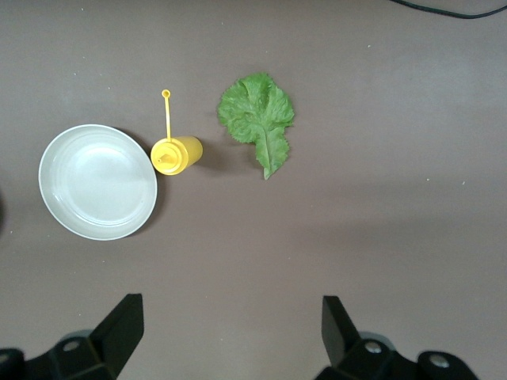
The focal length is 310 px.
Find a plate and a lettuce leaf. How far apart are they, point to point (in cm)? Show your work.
Plate: at (97, 180), depth ≈ 52.8 cm
Lettuce leaf: at (256, 111), depth ≈ 49.9 cm
Offset in the image plane ≈ 29.6 cm
Depth offset = 52.8 − 49.9 = 2.9 cm
Straight-line distance = √(offset in the image plane² + depth offset²) = √(29.6² + 2.9²) = 29.7 cm
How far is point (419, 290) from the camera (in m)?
0.579
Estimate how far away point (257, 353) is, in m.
0.604
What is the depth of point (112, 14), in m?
0.483
